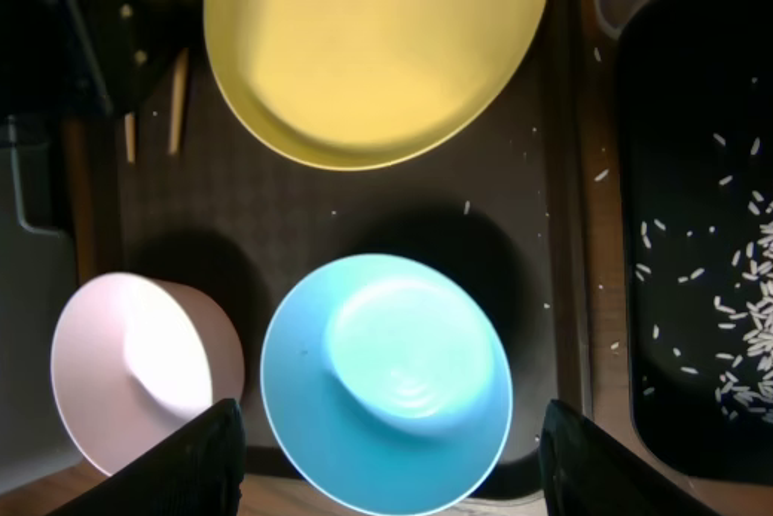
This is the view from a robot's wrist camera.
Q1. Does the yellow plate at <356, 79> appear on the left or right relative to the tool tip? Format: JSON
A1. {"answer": "left"}

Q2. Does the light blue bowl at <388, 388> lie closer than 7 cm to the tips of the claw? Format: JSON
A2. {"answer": false}

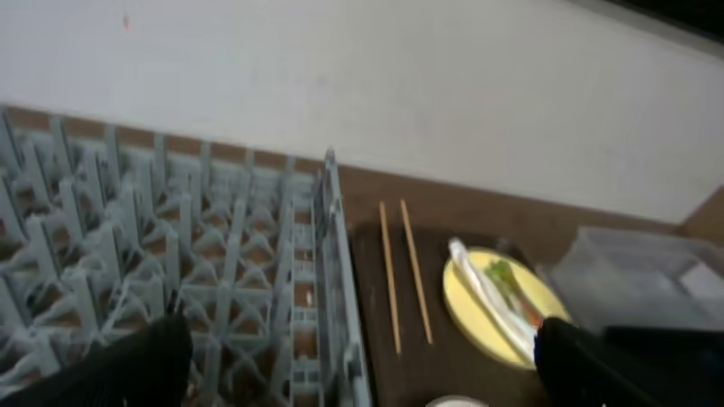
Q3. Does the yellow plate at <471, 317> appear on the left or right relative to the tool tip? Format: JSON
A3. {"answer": "right"}

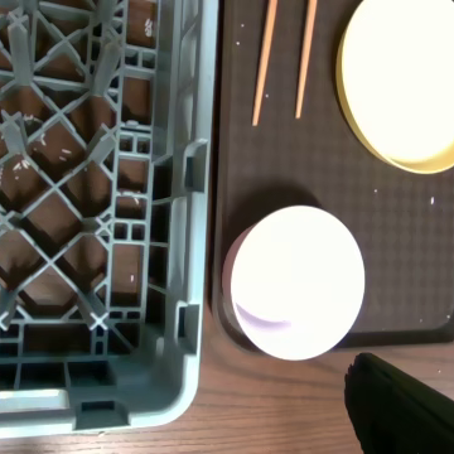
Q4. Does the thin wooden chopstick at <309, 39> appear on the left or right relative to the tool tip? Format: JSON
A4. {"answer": "right"}

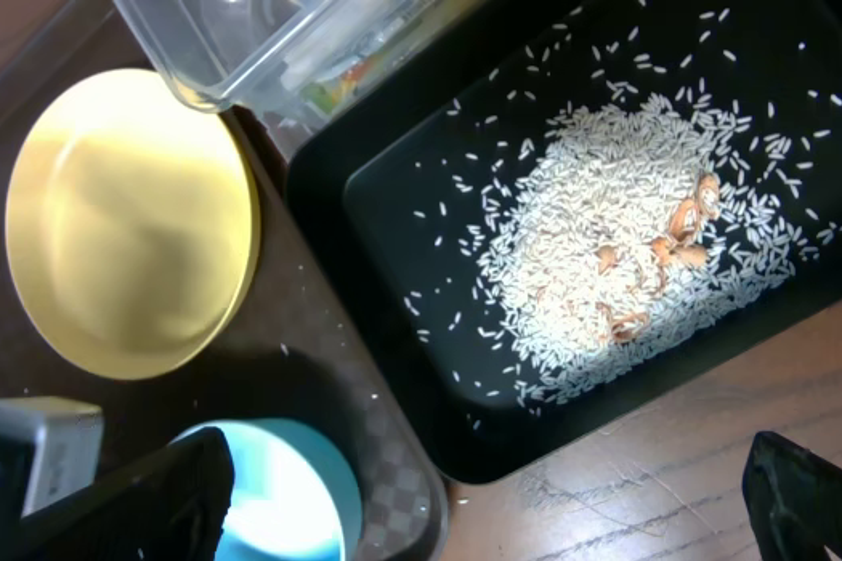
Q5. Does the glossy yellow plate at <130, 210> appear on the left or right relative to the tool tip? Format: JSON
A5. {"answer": "left"}

